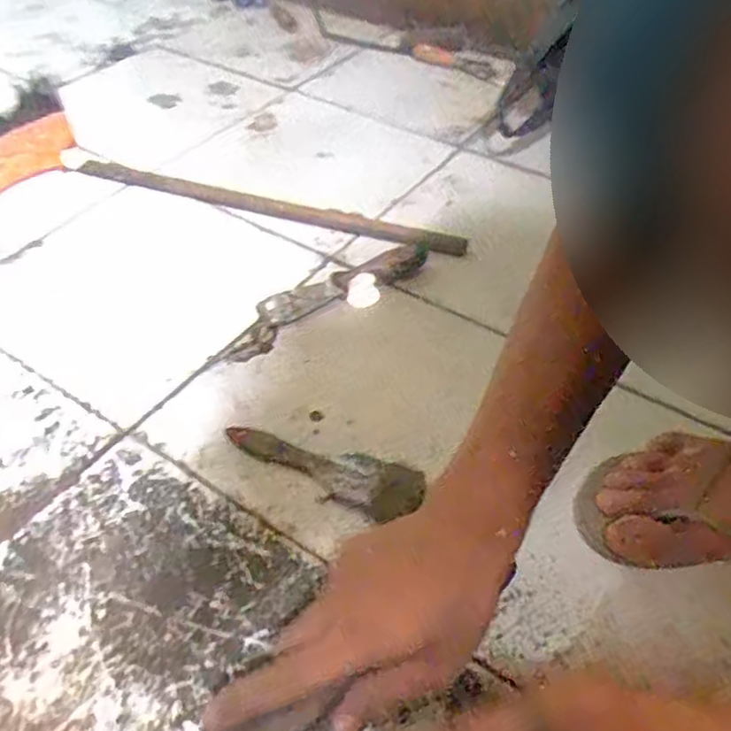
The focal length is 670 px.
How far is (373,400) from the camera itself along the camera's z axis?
0.62 meters

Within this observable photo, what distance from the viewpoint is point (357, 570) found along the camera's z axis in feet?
1.26

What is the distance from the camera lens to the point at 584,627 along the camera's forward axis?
1.560 ft

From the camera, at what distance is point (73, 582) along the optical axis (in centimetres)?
49.5

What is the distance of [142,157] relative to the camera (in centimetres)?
115.2

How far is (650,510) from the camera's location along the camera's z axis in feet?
1.69

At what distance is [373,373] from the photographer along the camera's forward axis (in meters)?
0.65

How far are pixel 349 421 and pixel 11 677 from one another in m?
0.31

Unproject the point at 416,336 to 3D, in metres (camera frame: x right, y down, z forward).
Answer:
(0.052, -0.029, 0.681)

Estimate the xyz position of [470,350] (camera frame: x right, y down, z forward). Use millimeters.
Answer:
(103, -14, 655)

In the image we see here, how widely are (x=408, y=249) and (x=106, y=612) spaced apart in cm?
46.8

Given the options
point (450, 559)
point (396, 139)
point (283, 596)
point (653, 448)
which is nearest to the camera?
point (450, 559)

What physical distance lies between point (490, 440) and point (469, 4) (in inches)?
38.39

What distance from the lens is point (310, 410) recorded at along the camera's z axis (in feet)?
2.01

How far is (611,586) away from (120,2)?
1666 mm

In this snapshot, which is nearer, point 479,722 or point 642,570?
point 479,722

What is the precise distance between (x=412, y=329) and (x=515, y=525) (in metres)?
0.34

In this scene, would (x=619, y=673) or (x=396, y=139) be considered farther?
(x=396, y=139)

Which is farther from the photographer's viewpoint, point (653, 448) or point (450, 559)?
point (653, 448)

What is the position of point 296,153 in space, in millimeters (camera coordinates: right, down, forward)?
(-105, -319, 1009)

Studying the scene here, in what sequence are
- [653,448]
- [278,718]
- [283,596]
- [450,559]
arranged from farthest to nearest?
[653,448] > [283,596] > [278,718] > [450,559]

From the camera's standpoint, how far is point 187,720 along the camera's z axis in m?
0.43

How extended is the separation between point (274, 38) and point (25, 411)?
0.98m
